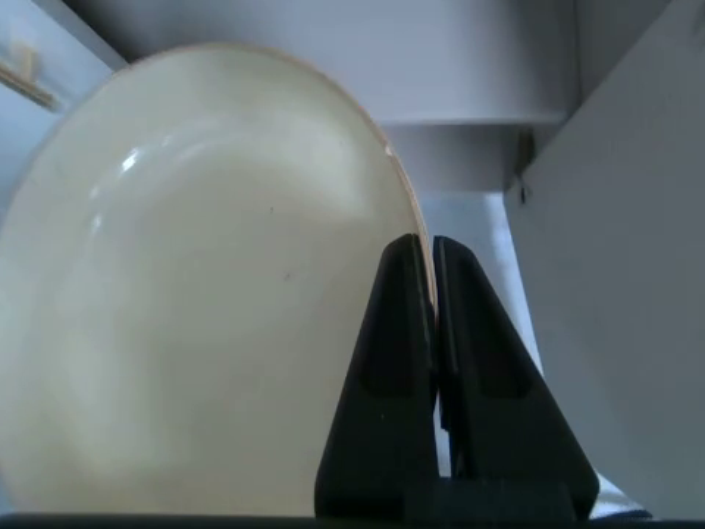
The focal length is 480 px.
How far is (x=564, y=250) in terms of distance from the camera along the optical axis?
0.528 m

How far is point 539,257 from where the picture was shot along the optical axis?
617 millimetres

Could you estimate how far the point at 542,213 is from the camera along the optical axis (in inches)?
22.86

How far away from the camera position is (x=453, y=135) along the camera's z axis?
0.786 metres

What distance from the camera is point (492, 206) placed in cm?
89.1

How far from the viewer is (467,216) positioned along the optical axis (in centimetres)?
88.7

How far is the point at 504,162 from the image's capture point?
77.9cm

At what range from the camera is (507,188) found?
767 mm
